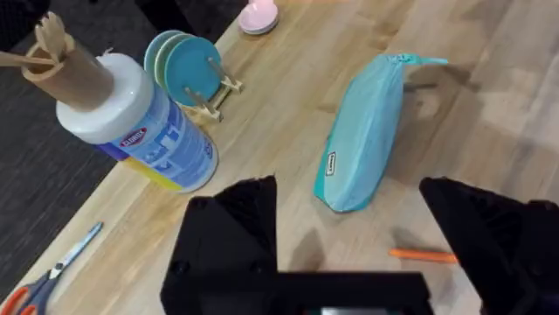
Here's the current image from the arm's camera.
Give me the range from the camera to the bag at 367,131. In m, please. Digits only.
0.386
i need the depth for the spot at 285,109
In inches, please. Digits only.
21.3
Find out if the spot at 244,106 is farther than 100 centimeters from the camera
No
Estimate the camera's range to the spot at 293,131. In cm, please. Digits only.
52.1
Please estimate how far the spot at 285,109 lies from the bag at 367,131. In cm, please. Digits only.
19.1
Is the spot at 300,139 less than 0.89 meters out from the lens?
Yes
